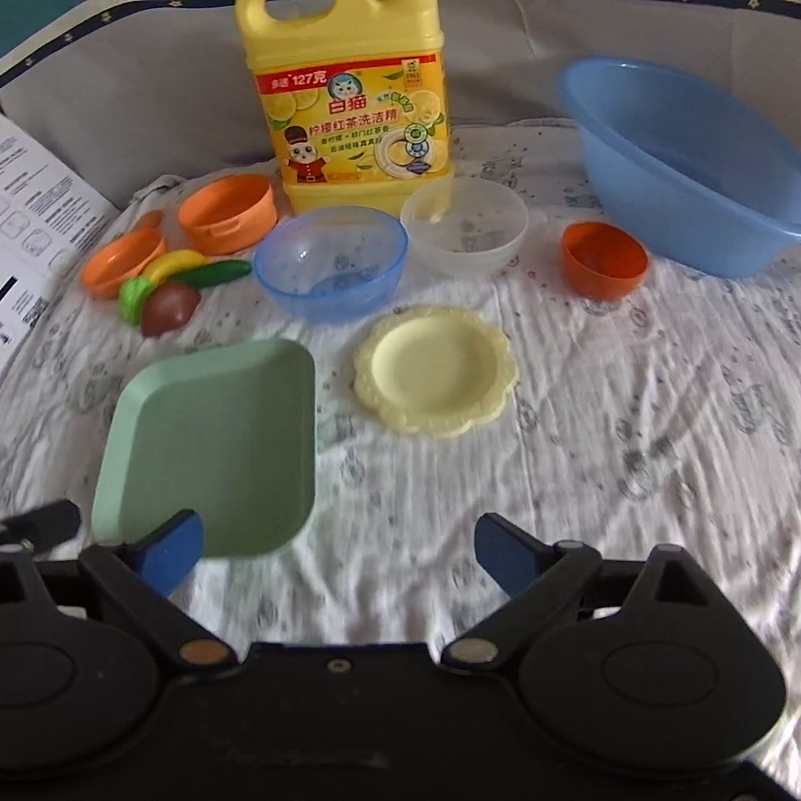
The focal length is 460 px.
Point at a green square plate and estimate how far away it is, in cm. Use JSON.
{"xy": [212, 432], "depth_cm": 27.6}
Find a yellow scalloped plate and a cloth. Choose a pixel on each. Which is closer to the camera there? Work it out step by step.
Yellow scalloped plate: at (437, 371), depth ≈ 27.2 cm
Cloth: at (657, 415), depth ≈ 22.5 cm
Compare the depths: 22.5 < 27.2
Closer: cloth
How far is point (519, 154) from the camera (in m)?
0.370
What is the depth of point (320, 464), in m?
0.252
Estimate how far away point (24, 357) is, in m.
0.387
